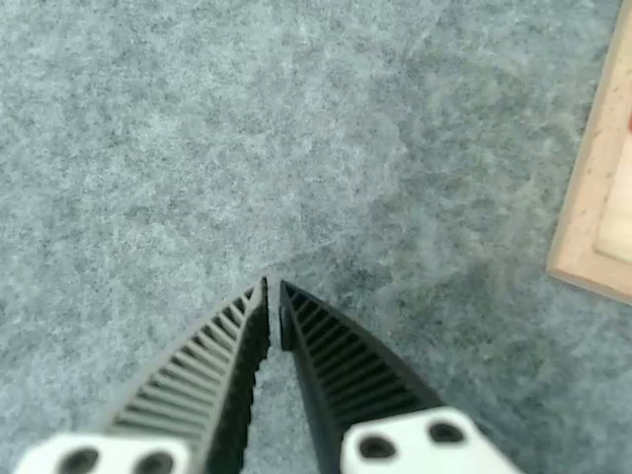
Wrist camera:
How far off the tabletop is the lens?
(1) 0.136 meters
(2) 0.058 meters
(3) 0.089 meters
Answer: (1)
